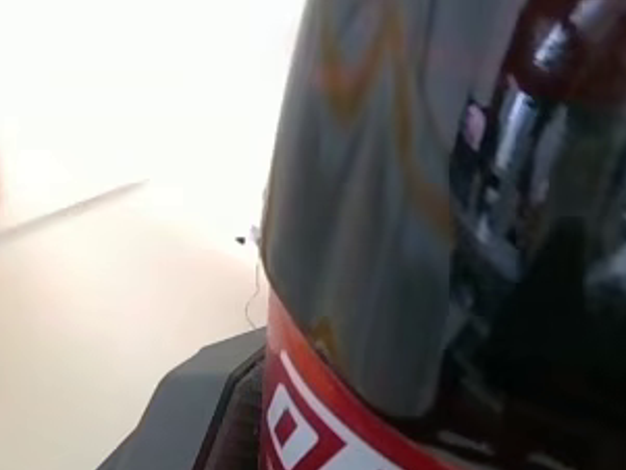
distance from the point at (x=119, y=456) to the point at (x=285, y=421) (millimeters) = 16
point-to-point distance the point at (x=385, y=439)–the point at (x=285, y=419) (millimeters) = 10
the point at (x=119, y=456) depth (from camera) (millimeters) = 70
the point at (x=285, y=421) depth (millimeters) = 63
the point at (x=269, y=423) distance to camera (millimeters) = 66
